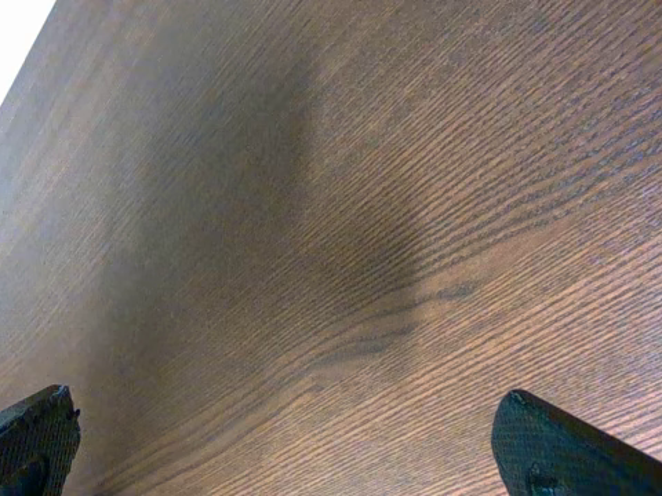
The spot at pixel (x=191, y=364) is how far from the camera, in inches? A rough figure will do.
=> 11 in
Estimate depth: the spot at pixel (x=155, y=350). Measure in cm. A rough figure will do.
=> 31 cm
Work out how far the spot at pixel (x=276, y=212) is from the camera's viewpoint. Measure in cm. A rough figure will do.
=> 26 cm
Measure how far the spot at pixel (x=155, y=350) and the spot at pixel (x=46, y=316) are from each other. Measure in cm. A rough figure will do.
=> 15 cm
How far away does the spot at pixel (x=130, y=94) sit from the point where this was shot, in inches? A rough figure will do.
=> 13 in
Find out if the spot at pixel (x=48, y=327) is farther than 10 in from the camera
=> Yes
